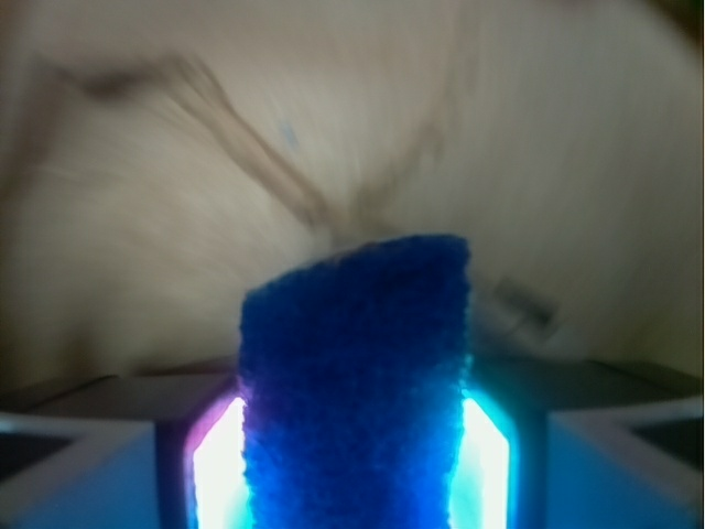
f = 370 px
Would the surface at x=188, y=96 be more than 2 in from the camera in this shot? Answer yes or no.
yes
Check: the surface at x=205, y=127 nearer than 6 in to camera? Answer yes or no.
yes
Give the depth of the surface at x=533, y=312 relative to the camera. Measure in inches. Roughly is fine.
about 3 in
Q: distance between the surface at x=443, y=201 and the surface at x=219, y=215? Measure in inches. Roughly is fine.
about 2 in
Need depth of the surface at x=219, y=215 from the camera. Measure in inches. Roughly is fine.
about 3 in
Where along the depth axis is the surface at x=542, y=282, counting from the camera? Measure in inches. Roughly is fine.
about 3 in
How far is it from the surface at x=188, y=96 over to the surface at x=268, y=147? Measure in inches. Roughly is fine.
about 1 in
